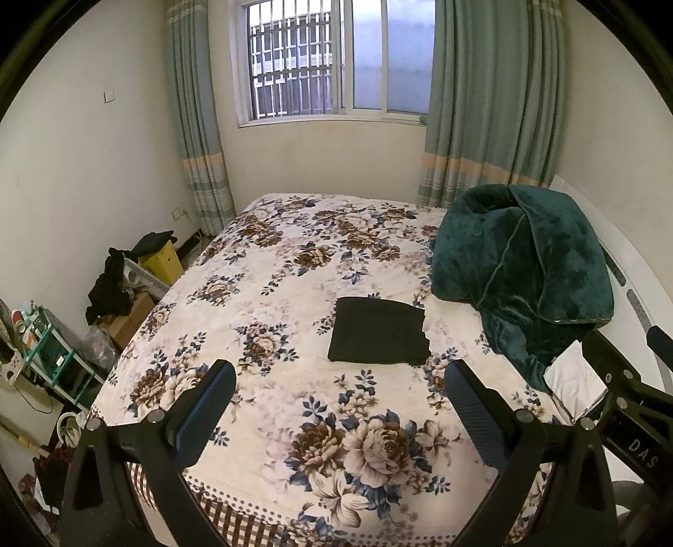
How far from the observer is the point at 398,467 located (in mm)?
529

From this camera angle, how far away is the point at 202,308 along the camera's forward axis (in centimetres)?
89.6

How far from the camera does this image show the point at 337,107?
1.495 metres

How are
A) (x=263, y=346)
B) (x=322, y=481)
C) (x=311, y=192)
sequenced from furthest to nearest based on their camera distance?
(x=311, y=192) → (x=263, y=346) → (x=322, y=481)

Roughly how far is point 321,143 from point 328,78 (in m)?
0.538

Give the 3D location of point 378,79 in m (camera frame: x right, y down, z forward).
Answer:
(0.264, -1.379, 1.285)

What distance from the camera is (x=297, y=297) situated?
3.096 feet

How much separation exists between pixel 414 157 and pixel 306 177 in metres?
0.764

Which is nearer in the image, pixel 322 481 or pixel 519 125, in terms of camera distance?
pixel 322 481

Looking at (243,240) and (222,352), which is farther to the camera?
(243,240)

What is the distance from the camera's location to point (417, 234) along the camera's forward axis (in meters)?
1.220

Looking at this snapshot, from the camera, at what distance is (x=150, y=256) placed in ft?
4.641

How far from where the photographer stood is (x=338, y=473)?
513mm

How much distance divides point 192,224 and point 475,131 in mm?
2358

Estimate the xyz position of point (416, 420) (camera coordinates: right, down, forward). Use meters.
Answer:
(0.215, 0.365, 0.628)

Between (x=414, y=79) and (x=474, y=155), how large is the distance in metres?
0.637

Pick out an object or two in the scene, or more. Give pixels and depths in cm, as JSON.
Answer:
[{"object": "bed", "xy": [294, 420], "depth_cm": 61.6}, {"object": "black garment", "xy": [378, 331], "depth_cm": 83.4}, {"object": "green blanket", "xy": [521, 269], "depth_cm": 80.0}]

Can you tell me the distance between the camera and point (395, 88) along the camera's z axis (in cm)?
129.3
